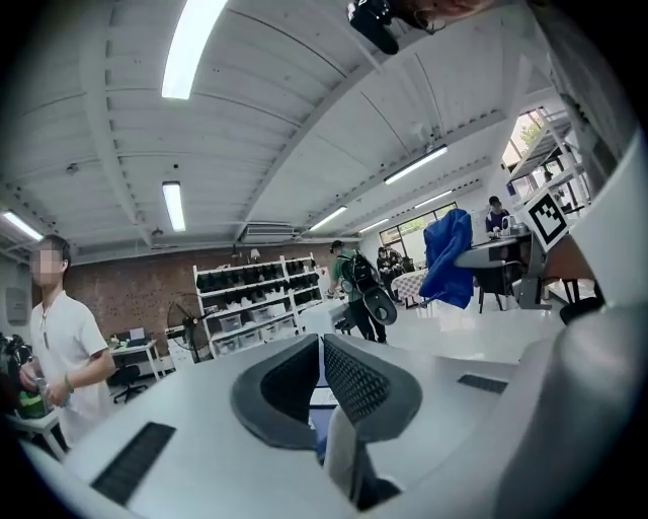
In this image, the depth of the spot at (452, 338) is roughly 62.5 in.
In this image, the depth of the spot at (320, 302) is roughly 168.7 in.
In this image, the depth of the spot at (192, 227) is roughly 108.2 in.
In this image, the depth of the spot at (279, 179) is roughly 91.7 in.
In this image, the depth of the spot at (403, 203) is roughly 163.2 in.
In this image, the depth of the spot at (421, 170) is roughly 111.4 in.
